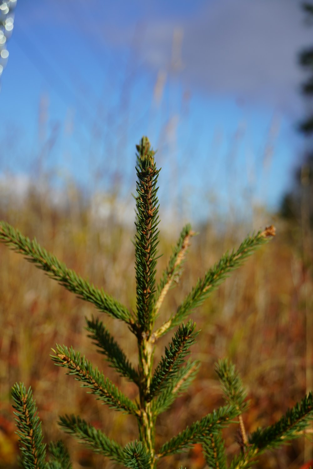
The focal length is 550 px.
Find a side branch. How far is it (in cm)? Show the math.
Pixel: (215, 277)
Opposite edges: (154, 335), (271, 226)
Apparent size = sqrt((271 - 154)**2 + (335 - 226)**2) = 160 px
Actual size ~ 13.5 cm
Depth = focal length * actual size / apparent size = 550 * 13.5 / 160 = 46.4 cm
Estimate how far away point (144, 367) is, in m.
0.448
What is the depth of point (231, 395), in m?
0.467
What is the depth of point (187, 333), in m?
0.381
